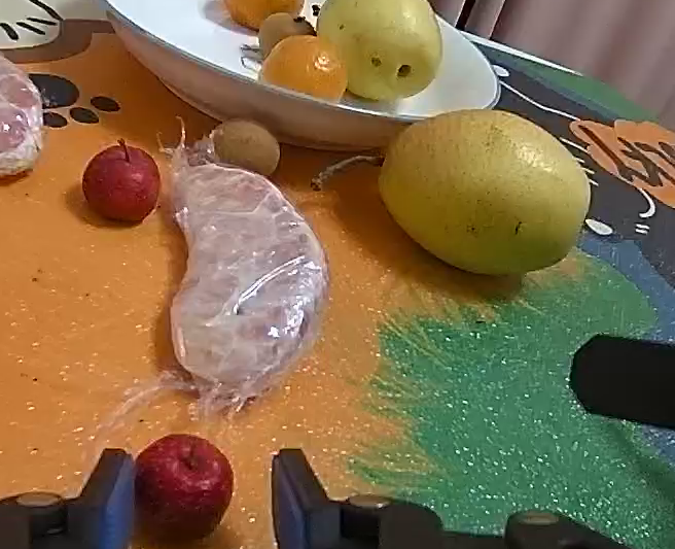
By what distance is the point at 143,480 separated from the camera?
0.165m

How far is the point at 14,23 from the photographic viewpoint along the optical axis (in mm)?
346

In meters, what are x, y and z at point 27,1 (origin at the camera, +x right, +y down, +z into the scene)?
(-0.163, -0.150, 0.371)

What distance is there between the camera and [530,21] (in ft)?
5.684

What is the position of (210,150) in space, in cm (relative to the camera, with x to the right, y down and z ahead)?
(-4.7, -4.6, 28.1)

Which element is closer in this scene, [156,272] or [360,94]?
[156,272]

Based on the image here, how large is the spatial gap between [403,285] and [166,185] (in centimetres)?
9.7

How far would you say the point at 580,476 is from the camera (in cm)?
24.2

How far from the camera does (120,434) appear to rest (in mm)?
192

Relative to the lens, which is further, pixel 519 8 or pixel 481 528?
pixel 519 8

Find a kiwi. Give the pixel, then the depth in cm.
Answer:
[251,145], 28.5 cm

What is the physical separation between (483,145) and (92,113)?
160 mm

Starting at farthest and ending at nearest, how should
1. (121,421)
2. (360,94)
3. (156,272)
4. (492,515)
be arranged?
1. (360,94)
2. (156,272)
3. (492,515)
4. (121,421)

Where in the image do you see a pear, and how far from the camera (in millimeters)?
[382,37], 340 millimeters

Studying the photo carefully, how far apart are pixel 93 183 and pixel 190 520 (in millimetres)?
128

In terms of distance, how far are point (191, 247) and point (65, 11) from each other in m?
0.213

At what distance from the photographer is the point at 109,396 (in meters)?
0.200

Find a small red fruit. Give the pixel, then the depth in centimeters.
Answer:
(184, 485), 16.5 centimeters

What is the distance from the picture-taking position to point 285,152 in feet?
1.077

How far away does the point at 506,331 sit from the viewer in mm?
288

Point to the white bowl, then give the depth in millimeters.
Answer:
(174, 53), 282 millimeters
